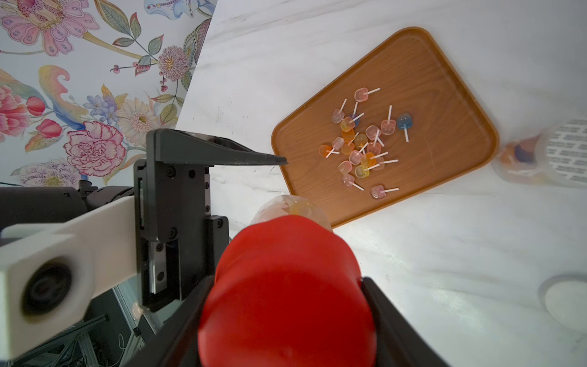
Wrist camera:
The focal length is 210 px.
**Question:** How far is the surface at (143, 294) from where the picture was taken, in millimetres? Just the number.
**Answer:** 141

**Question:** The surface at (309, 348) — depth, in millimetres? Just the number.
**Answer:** 63

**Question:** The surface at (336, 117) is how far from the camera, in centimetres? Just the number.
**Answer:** 37

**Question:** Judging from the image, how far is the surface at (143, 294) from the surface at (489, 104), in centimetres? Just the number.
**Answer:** 42

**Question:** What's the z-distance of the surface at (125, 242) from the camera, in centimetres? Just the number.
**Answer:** 14

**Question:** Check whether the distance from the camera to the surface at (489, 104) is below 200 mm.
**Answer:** no

